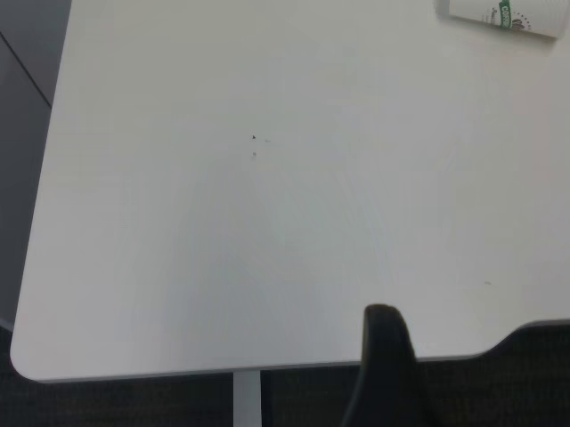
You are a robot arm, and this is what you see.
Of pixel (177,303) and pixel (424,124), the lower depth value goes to pixel (177,303).
